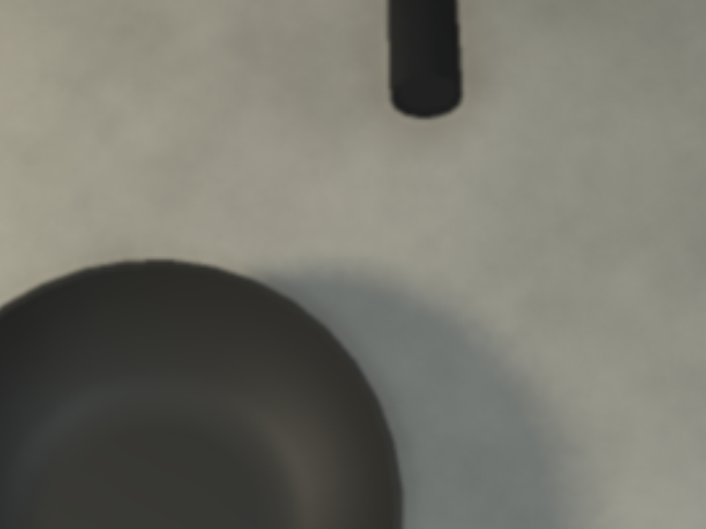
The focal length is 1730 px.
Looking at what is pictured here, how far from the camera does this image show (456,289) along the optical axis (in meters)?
0.637

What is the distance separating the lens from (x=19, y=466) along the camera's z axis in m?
0.621

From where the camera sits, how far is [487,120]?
0.659m

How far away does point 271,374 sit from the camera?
615 mm

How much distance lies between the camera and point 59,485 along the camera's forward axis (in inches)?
24.42

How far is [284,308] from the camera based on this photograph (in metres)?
0.601

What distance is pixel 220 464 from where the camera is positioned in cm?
61.8

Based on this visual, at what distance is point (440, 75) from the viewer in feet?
1.664

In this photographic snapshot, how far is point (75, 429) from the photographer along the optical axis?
0.627m
